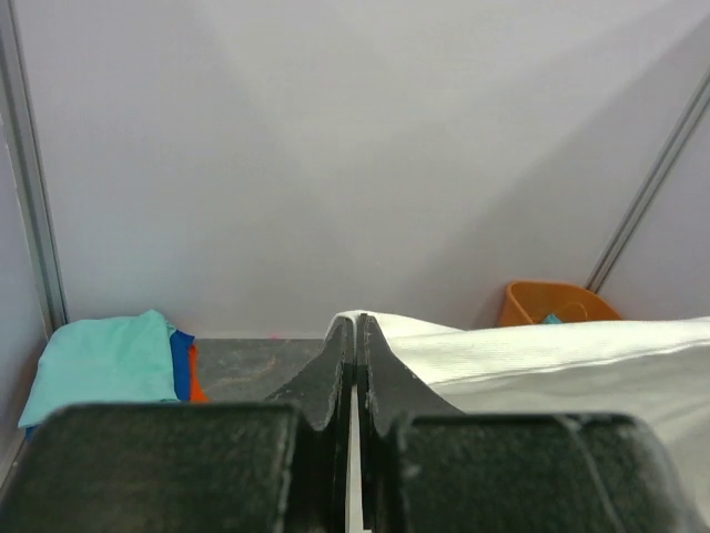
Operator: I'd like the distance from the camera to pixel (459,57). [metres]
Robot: 0.733
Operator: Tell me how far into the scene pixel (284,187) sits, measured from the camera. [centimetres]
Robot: 78.4
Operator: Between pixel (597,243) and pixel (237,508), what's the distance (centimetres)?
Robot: 118.0
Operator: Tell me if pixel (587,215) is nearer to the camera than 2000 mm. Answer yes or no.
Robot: Yes.
